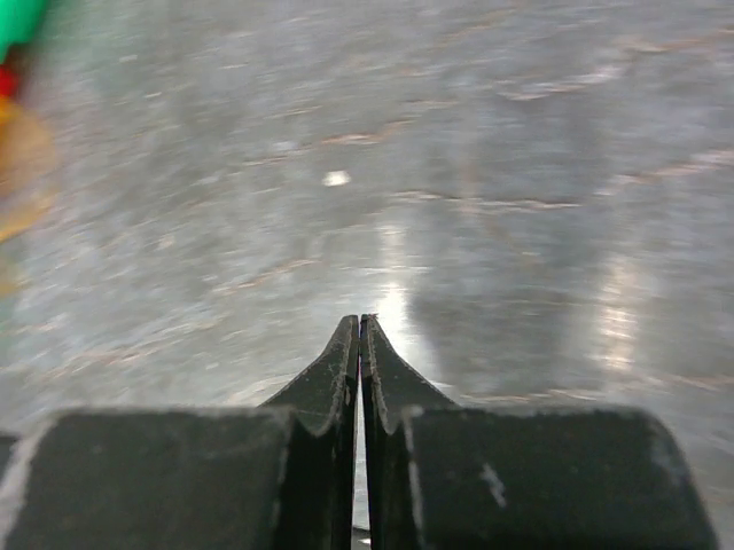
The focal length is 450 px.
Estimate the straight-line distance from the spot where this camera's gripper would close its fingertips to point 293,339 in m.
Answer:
0.06

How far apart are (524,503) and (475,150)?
15.0 centimetres

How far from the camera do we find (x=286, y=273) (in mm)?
198

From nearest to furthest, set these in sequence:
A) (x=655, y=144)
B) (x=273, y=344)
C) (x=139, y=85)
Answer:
(x=655, y=144) → (x=273, y=344) → (x=139, y=85)

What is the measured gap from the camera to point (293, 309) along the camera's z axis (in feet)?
0.65

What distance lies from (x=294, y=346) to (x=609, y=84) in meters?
0.16

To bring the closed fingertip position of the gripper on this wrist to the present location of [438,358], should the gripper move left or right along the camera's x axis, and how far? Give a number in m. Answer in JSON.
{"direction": "right", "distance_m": 0.031}

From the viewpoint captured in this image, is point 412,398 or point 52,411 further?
point 52,411

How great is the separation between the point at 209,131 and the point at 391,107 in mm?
90

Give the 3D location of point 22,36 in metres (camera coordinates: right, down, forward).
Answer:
(-0.189, -0.132, 0.245)

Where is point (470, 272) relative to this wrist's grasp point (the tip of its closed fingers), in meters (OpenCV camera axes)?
(0.042, -0.020, 0.018)

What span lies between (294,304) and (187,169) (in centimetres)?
8.6

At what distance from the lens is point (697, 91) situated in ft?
0.45

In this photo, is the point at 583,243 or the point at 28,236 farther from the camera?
the point at 28,236

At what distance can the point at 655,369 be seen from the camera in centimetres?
14.6

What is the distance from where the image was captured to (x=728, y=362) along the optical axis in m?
0.14

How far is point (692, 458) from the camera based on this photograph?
14.4 cm

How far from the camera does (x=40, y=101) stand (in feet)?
0.83

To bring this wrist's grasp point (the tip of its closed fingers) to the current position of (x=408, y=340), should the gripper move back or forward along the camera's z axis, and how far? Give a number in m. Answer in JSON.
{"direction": "forward", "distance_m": 0.029}

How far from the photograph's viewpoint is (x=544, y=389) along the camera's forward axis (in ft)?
0.52

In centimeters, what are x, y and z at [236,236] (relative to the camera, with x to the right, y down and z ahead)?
(-5.9, -1.8, 20.7)

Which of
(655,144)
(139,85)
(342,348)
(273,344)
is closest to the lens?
(342,348)

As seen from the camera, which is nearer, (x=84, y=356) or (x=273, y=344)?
(x=273, y=344)

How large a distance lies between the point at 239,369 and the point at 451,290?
0.354 ft

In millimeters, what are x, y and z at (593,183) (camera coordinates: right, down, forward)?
(77, -31, 150)

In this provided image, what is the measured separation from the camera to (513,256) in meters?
0.16

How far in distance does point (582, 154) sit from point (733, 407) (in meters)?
0.09
